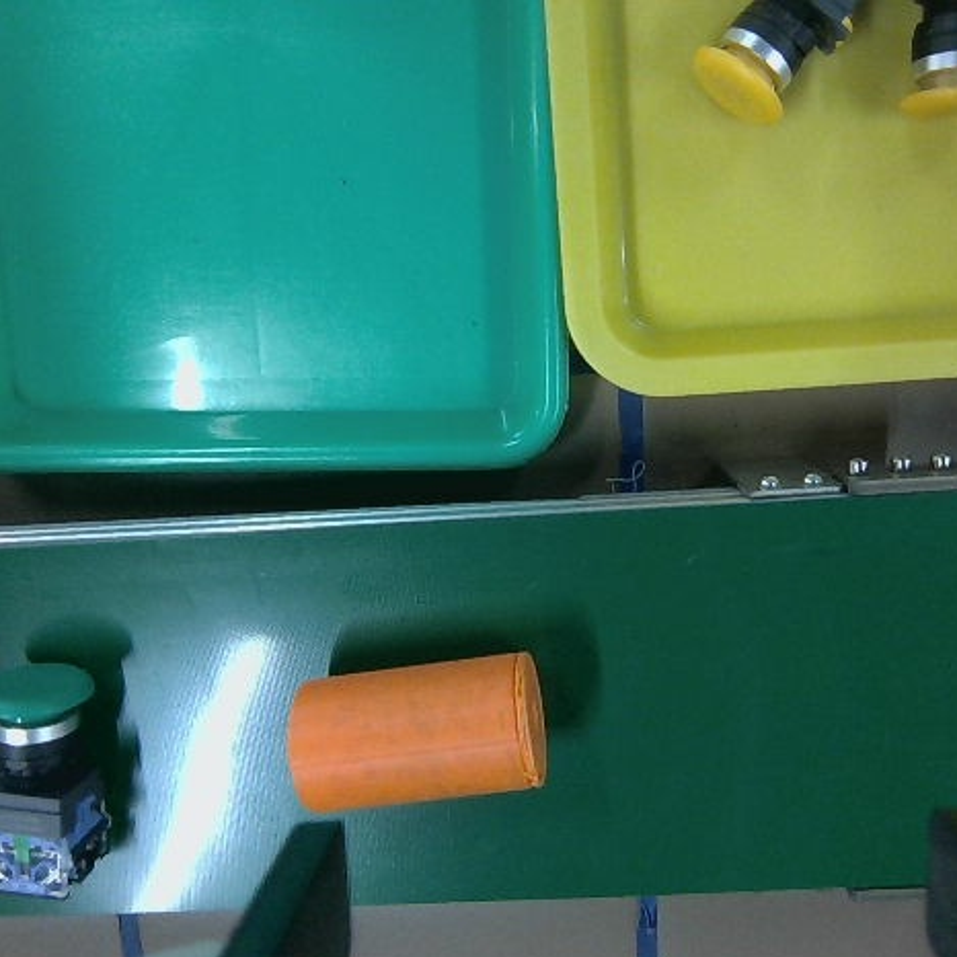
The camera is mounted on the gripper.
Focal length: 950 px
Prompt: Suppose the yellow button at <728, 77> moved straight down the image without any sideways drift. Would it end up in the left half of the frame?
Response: no

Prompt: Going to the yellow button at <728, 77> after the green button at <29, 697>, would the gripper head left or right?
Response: right

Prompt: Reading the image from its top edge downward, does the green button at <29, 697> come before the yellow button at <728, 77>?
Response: no

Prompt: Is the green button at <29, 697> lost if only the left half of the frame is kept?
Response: no

